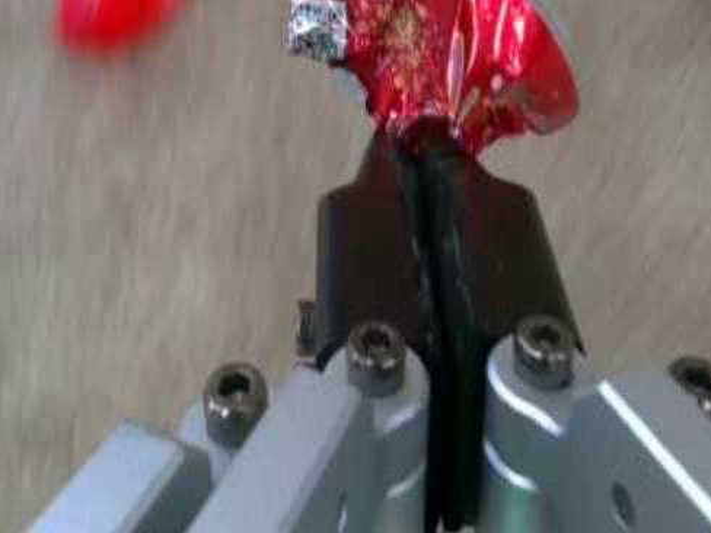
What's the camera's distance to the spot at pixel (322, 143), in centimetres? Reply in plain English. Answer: 31.2 cm from the camera.
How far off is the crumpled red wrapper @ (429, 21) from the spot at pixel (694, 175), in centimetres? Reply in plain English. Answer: Around 18.4 cm, point to point.
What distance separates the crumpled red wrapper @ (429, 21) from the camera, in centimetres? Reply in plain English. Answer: Estimated at 13.4 cm.
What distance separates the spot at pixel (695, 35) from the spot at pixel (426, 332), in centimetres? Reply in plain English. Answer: ~24.3 cm
